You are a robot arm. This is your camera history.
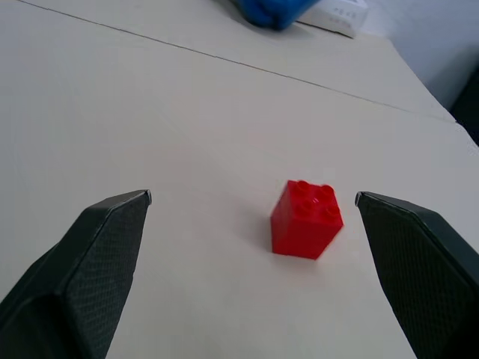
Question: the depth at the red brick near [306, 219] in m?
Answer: It's about 0.167m away.

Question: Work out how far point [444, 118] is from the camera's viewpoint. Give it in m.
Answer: Roughly 0.441m.

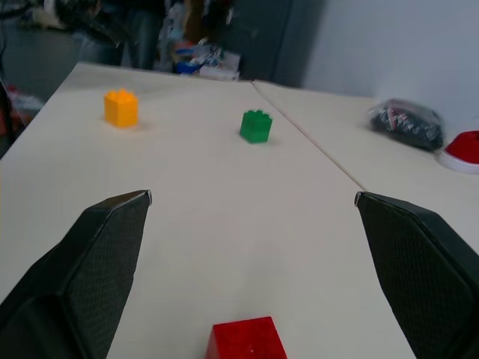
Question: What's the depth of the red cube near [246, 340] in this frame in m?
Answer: Depth: 0.135m.

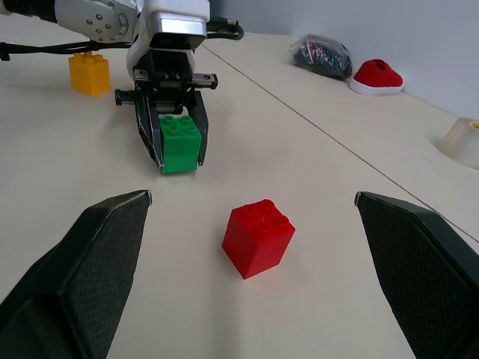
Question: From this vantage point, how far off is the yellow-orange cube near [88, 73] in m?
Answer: The depth is 0.324m.

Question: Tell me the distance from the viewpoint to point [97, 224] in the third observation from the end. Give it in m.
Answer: Maybe 0.066m.

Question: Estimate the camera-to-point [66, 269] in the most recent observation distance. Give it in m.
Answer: 0.056m, roughly.

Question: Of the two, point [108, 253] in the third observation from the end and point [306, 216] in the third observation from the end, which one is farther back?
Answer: Farther: point [306, 216] in the third observation from the end

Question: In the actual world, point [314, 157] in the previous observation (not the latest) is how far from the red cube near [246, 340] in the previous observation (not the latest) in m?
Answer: 0.324m

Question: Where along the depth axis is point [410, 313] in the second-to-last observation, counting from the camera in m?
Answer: I'd estimate 0.071m.

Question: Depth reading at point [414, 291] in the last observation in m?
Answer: The depth is 0.069m.

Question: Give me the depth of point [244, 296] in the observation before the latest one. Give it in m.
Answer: Roughly 0.199m from the viewpoint.

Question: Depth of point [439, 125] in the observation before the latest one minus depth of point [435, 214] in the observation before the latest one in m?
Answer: The gap is 0.484m.

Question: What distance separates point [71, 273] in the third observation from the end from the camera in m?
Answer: That's 0.055m.

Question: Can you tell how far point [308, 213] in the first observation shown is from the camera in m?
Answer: Roughly 0.167m.

